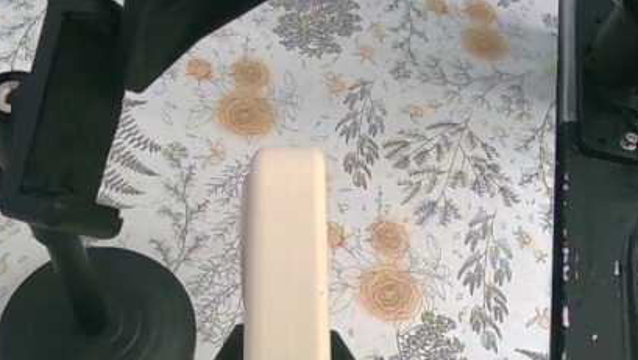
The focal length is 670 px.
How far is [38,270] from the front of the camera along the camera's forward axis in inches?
15.43

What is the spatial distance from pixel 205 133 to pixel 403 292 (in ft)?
0.596

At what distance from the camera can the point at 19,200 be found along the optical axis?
0.203m

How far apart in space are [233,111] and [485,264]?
0.698 feet

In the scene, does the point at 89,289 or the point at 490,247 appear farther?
the point at 490,247

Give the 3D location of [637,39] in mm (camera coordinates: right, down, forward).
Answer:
(241, -105, 528)

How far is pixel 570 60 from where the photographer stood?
0.587 meters

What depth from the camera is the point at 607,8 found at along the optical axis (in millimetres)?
621

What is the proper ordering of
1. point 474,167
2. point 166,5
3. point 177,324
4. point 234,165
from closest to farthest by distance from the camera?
point 166,5 → point 177,324 → point 234,165 → point 474,167

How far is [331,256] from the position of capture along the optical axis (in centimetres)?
44.2

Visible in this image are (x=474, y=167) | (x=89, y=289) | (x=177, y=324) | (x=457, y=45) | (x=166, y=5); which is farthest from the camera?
(x=457, y=45)

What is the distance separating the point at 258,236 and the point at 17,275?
356 mm

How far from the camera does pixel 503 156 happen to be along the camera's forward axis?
51.5 centimetres

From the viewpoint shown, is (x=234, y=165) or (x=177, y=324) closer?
(x=177, y=324)

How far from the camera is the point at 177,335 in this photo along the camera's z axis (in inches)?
15.14

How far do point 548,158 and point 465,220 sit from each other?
0.317ft

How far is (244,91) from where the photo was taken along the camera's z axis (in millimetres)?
518

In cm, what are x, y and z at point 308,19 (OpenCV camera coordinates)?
(-1.0, -13.2, 57.5)

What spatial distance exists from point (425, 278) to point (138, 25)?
0.954 feet

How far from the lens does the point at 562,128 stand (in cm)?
54.1

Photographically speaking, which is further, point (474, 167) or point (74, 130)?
point (474, 167)

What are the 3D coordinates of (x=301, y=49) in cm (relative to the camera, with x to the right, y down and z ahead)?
(-1.4, -10.3, 55.3)

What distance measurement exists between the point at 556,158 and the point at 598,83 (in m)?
0.082
